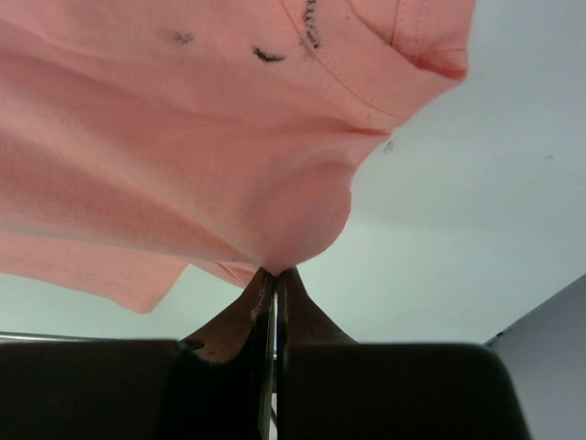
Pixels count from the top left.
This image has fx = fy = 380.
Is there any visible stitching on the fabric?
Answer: Yes, there are stitched seams near the top.
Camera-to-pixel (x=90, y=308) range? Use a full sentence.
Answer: From where the picture was taken, pixel (x=90, y=308) is about 11.1 inches away.
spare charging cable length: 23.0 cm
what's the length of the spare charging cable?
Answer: 23.0 cm
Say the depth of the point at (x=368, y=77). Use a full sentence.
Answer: The range from the camera to the point at (x=368, y=77) is 5.7 inches.
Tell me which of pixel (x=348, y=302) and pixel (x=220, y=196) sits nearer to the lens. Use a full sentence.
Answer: Between pixel (x=348, y=302) and pixel (x=220, y=196), the lens is nearest to pixel (x=220, y=196).
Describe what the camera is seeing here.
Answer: A dark two-jaw gripper is at a pinched fold of a salmon-pink garment with some dark marks on it, over a pale, smooth surface.
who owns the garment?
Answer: Can't tell from the photo.
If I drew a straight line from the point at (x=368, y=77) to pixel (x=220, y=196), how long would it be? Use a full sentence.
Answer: The real-world distance between the point at (x=368, y=77) and pixel (x=220, y=196) is approximately 3.0 inches.
